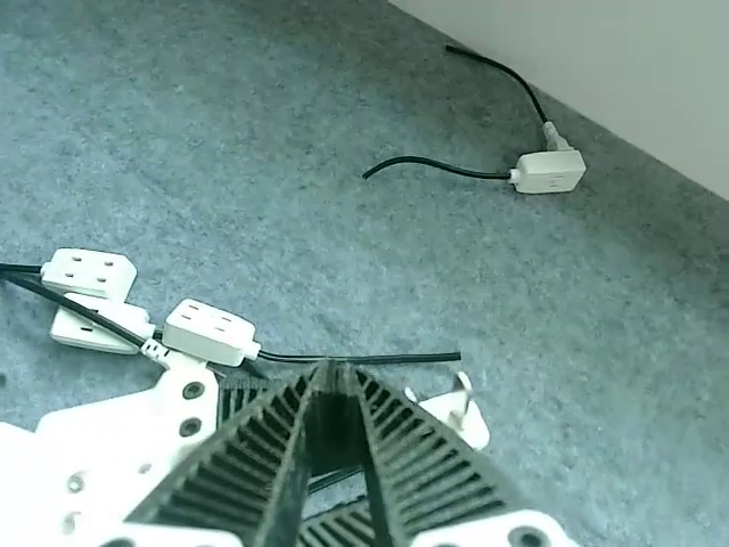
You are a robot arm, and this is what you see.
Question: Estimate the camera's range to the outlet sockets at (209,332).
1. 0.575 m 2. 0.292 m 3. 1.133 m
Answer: 2. 0.292 m

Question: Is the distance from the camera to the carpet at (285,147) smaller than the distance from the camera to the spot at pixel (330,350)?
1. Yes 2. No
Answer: 2. No

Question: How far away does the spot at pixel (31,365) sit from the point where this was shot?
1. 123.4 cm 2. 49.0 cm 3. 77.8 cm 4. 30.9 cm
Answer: 4. 30.9 cm

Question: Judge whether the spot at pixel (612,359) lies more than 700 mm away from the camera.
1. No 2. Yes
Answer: 1. No

